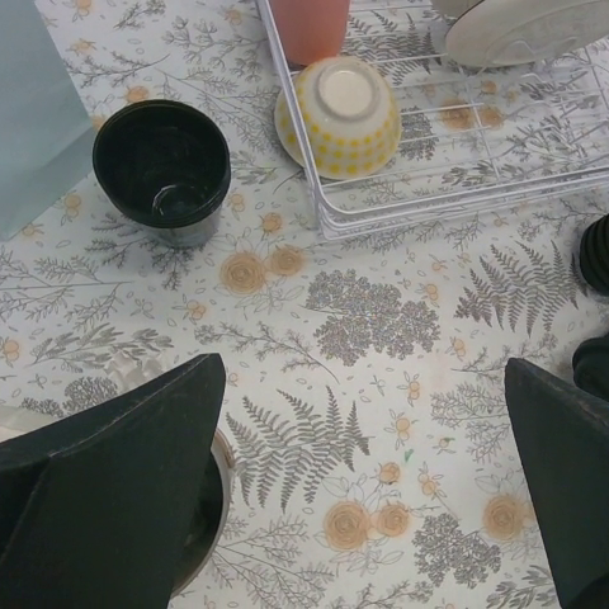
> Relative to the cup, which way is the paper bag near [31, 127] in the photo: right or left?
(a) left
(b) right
(a) left
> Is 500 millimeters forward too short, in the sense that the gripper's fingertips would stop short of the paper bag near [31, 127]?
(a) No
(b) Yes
(a) No
